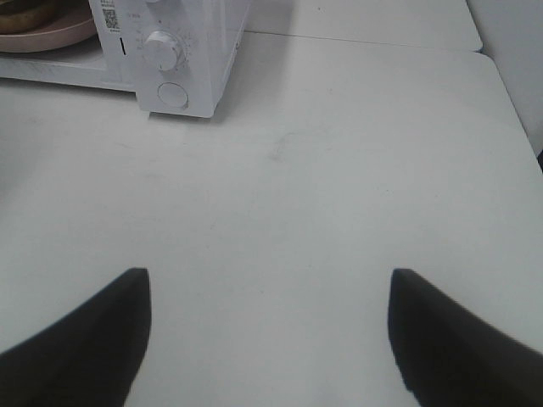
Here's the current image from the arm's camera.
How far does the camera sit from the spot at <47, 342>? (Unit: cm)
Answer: 7.8 cm
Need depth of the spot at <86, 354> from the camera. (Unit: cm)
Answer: 7.8 cm
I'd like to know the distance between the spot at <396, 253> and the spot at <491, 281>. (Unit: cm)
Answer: 8.9 cm
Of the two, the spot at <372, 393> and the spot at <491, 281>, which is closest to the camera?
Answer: the spot at <372, 393>
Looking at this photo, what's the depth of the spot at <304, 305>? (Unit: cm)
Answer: 37.7 cm
